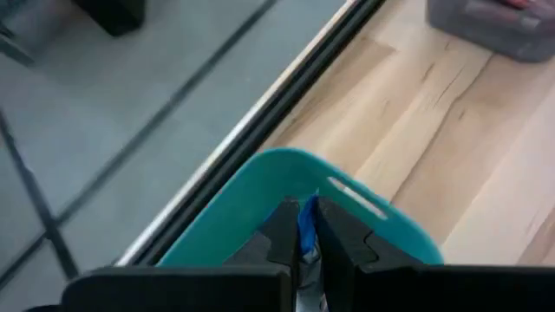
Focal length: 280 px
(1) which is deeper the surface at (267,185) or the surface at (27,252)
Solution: the surface at (27,252)
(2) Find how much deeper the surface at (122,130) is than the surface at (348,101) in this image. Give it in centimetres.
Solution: roughly 125.9 centimetres
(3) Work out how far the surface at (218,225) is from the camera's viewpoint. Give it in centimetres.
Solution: roughly 21.2 centimetres
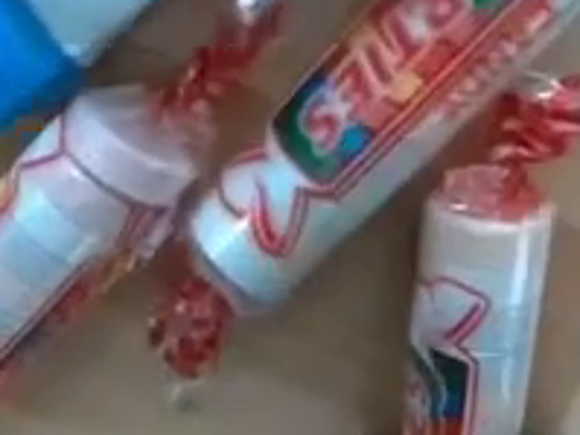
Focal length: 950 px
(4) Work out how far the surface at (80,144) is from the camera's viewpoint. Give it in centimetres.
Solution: roughly 7.4 centimetres
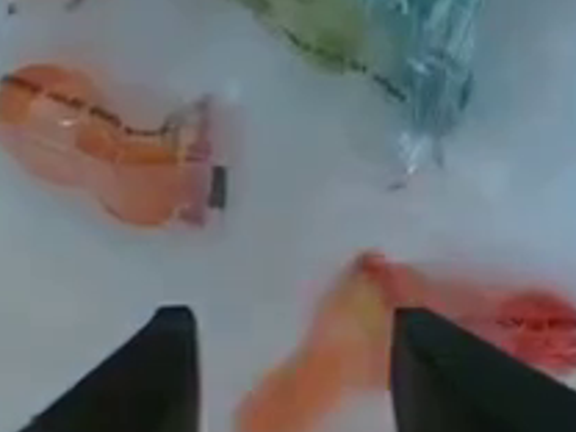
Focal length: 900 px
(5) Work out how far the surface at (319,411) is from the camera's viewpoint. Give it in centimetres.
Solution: roughly 19.9 centimetres
